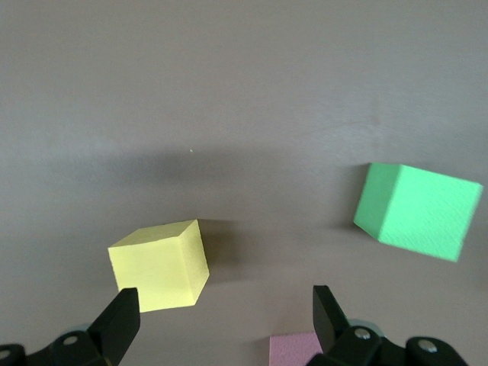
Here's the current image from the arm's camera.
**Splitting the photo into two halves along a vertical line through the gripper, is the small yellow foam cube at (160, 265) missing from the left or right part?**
right

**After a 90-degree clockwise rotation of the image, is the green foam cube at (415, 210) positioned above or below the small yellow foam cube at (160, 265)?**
below

